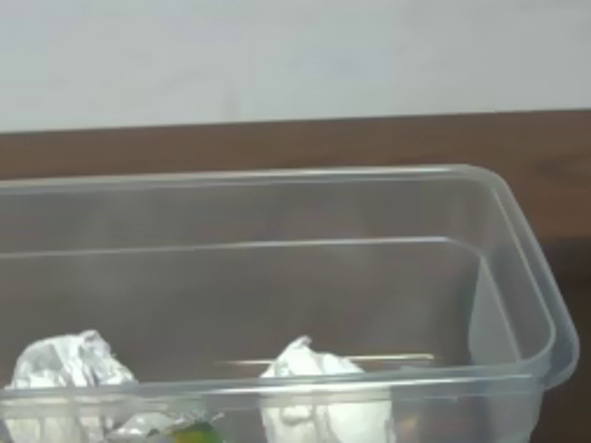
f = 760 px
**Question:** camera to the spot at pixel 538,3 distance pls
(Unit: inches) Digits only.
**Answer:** 22.7

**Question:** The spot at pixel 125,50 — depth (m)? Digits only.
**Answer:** 0.604

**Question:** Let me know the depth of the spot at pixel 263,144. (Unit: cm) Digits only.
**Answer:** 58.9

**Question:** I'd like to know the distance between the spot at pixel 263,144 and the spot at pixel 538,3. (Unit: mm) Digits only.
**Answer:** 237

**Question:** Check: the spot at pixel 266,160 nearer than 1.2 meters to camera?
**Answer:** yes

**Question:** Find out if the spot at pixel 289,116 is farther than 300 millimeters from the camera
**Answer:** yes

